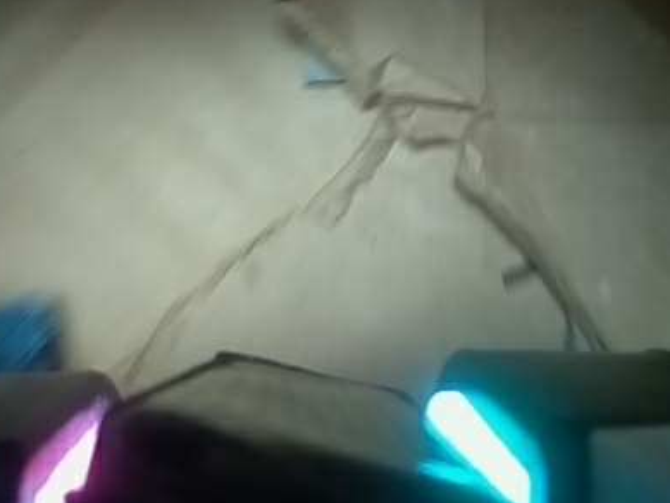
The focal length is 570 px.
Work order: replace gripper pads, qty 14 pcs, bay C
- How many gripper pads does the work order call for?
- 14 pcs
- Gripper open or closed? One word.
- Open
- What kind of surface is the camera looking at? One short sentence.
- It's a pale beige surface with creased, torn-looking lines across it.
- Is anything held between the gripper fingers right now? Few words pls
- Nothing that I can see
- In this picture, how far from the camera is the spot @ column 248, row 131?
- 12.0 centimetres
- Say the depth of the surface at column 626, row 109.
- 11.9 centimetres
